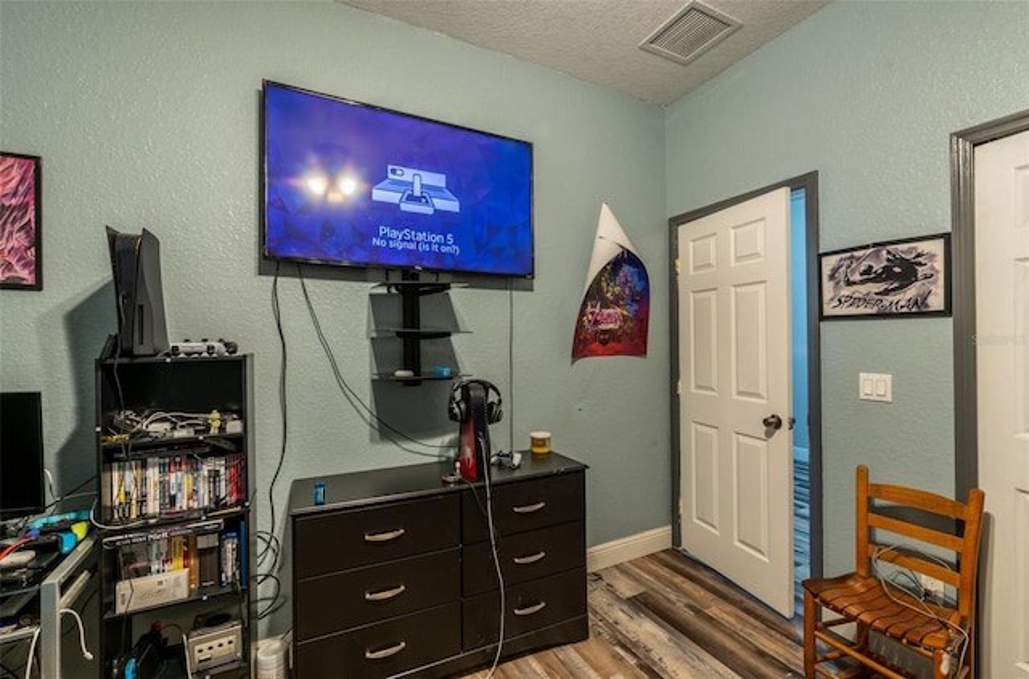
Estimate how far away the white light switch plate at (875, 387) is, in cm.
196.2
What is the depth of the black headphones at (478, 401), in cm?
203.9
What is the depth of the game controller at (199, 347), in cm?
160.3
